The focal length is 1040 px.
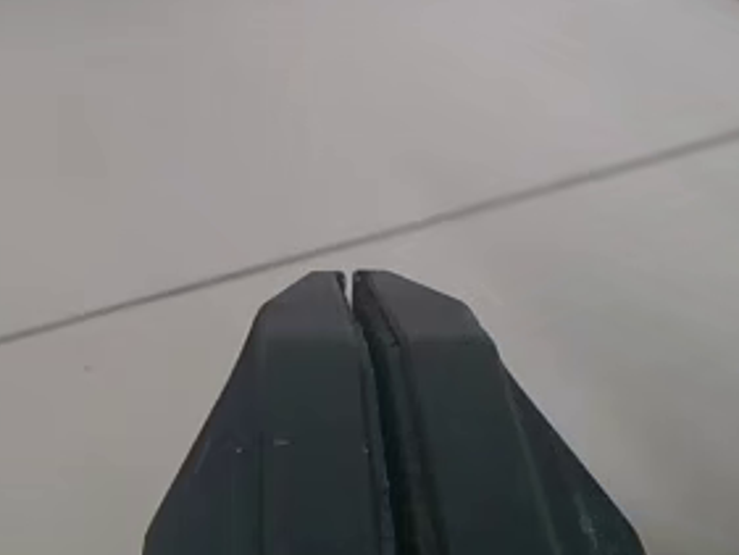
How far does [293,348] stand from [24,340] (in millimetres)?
143

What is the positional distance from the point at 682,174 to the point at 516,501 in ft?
0.82

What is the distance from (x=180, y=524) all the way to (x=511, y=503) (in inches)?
0.82

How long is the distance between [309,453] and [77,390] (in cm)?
14.1

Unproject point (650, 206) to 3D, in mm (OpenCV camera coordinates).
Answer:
(73, -19, 286)

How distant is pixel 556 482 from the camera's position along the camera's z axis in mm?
70

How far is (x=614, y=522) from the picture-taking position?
0.226 feet

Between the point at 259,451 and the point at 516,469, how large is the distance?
0.054ft

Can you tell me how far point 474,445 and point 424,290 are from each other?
0.81 inches

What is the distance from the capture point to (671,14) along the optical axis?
37.0cm

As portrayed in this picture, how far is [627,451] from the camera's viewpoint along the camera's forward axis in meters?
0.22

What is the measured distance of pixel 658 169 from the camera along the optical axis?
300 mm

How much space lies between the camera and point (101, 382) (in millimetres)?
202

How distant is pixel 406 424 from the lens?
0.07 meters

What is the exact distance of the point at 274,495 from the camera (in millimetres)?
65

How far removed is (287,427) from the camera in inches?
2.74

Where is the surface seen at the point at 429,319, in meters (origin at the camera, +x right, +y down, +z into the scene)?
(0.004, 0.003, 0.081)

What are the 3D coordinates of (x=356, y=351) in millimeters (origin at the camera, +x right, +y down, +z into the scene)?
(-1, 5, 77)
